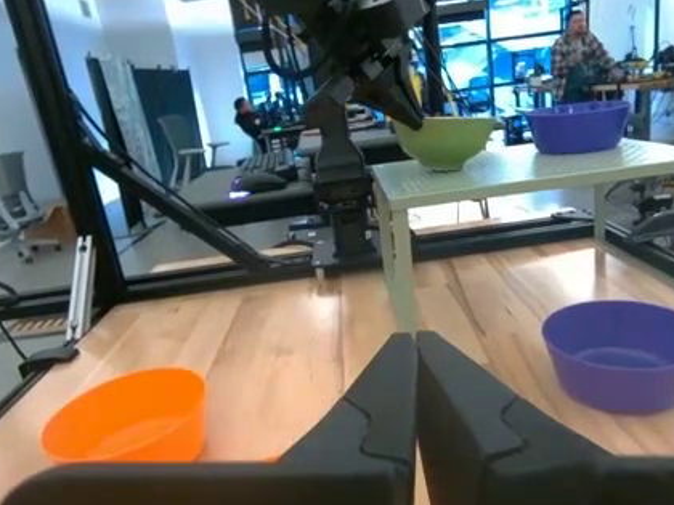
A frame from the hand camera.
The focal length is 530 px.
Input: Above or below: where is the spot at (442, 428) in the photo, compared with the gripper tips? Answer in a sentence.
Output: In the photo, the spot at (442, 428) is below the gripper tips.
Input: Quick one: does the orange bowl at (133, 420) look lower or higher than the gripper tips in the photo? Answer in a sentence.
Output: The orange bowl at (133, 420) is lower in the photo.
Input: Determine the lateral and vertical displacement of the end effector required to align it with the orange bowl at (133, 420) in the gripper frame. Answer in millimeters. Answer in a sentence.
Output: To center the orange bowl at (133, 420) on the tool axis, the gripper moves 209 millimeters to the left and 225 millimeters down.
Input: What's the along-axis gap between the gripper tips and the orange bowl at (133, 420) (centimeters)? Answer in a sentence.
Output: Along the gripper's pointing direction, the orange bowl at (133, 420) lies ahead of the fingertips by 27.2 centimeters.
